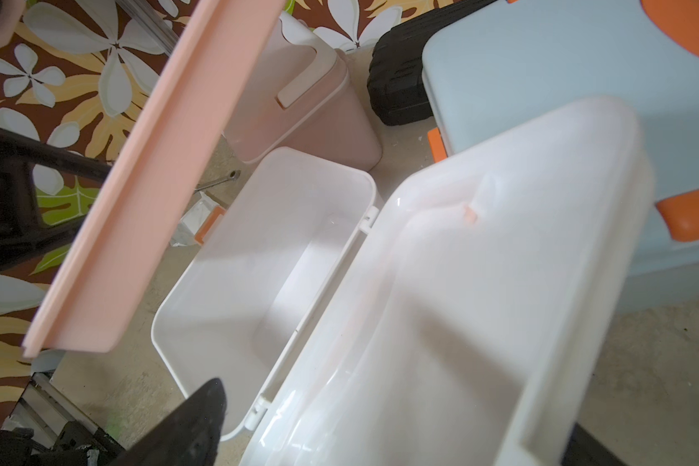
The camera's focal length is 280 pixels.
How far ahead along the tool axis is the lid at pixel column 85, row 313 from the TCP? approx. 37 mm
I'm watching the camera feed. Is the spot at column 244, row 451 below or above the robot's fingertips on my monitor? below
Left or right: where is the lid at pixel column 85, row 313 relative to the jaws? left
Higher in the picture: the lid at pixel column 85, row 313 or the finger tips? the lid at pixel column 85, row 313
